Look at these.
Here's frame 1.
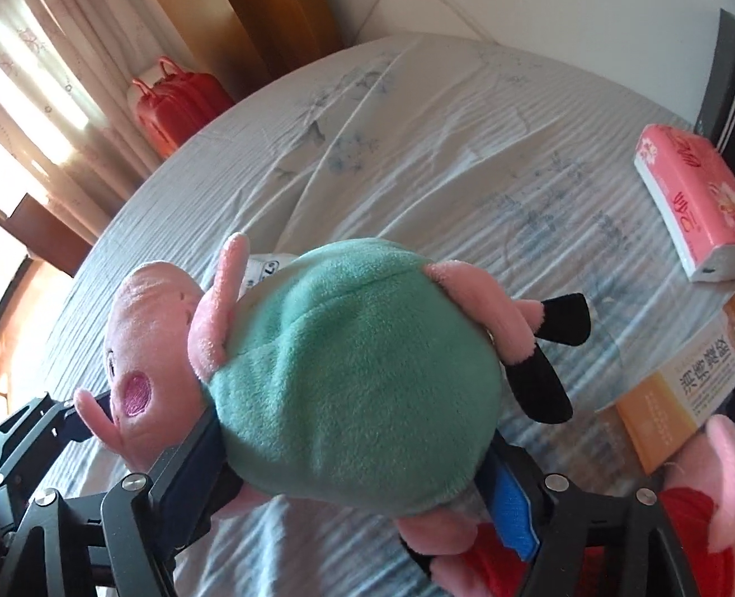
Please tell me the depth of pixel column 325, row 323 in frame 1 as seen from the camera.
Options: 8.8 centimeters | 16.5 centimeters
8.8 centimeters
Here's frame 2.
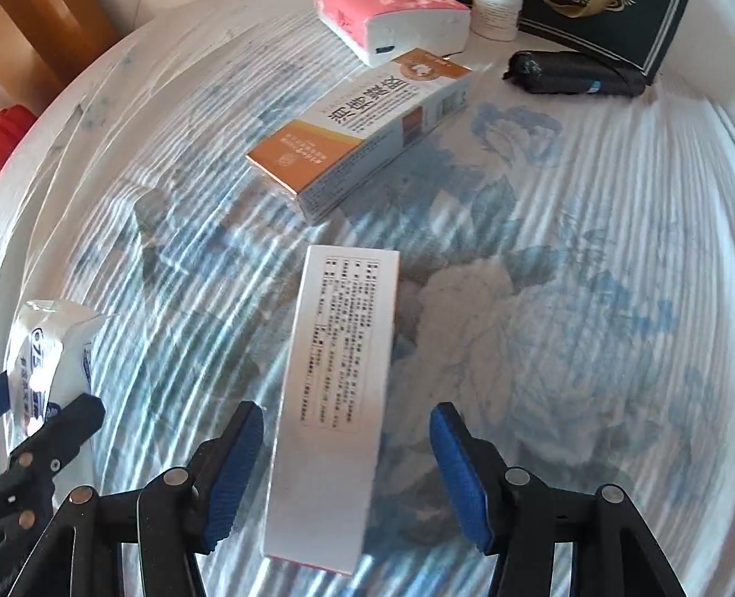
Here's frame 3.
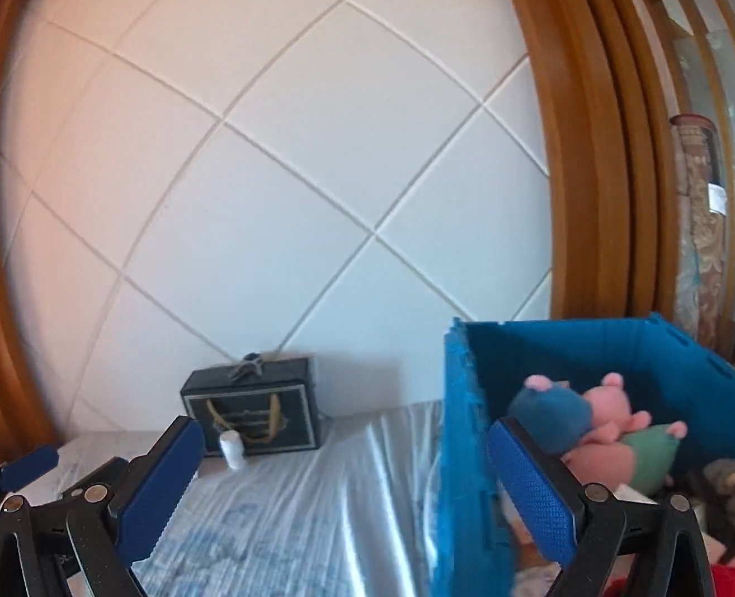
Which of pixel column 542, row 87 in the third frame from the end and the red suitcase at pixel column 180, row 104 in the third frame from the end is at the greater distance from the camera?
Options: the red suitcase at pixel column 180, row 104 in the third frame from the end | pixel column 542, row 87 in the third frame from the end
the red suitcase at pixel column 180, row 104 in the third frame from the end
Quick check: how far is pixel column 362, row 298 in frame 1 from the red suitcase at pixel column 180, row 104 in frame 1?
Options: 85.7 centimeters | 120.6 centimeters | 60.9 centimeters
60.9 centimeters
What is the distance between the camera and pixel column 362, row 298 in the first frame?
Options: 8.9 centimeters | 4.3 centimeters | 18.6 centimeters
8.9 centimeters
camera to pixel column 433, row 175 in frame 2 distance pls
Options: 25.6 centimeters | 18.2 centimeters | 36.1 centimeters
18.2 centimeters
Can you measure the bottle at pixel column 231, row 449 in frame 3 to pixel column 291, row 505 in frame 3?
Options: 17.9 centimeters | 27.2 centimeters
17.9 centimeters
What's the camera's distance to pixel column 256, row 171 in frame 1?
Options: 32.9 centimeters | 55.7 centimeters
32.9 centimeters
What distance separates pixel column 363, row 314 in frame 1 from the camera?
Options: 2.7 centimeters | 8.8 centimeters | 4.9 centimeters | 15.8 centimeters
8.8 centimeters
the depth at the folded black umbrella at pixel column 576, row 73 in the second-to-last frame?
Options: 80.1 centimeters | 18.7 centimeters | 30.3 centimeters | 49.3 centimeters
18.7 centimeters
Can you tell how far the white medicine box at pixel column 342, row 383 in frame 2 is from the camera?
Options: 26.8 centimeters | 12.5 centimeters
12.5 centimeters
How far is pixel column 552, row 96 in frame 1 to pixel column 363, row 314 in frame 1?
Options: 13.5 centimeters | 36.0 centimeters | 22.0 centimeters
36.0 centimeters
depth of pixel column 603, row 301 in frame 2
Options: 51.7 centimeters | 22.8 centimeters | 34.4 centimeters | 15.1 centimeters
15.1 centimeters
